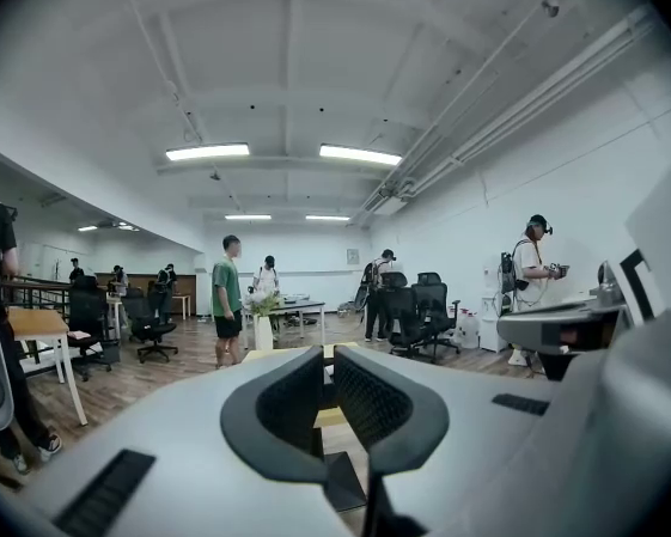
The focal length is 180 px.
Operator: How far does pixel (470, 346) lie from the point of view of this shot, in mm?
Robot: 2323 millimeters
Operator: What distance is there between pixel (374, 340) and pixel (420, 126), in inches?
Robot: 159.0 inches
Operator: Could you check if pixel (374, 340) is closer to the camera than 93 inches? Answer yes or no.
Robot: no
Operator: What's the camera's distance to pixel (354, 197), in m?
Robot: 5.144 meters
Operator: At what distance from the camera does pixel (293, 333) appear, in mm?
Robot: 3931 millimeters
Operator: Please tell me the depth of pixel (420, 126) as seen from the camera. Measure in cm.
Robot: 256.6 centimeters
